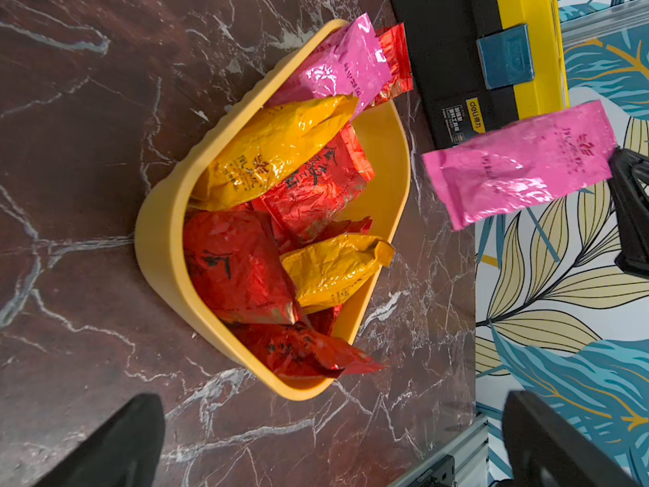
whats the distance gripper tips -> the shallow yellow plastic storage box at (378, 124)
Estimated at 28.6 cm.
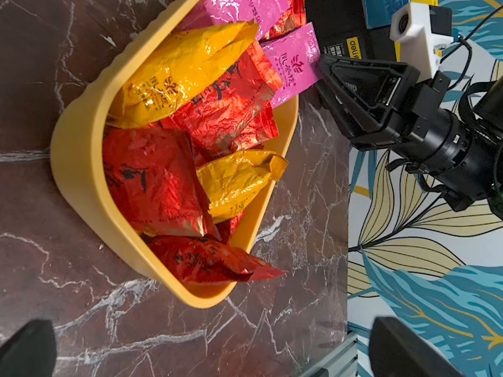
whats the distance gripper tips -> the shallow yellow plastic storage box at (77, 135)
Estimated at 11.3 cm.
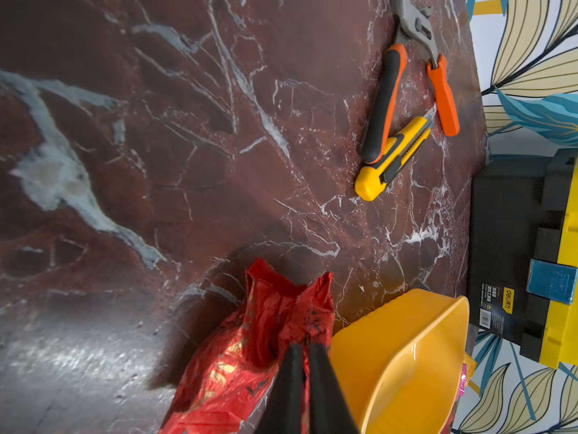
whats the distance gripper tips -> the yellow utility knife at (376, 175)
Estimated at 16.8 cm.
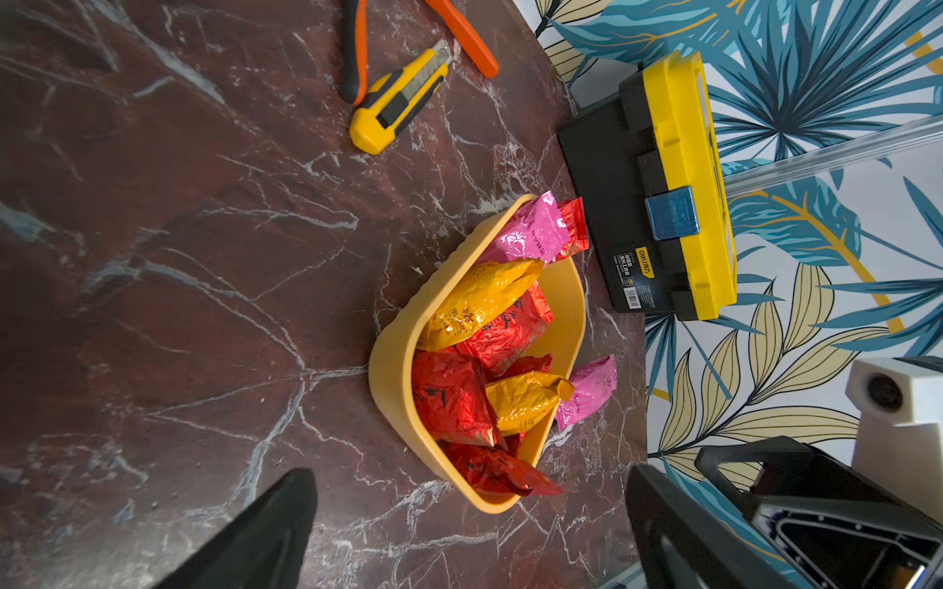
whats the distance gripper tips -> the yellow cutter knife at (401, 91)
Estimated at 27.4 cm.
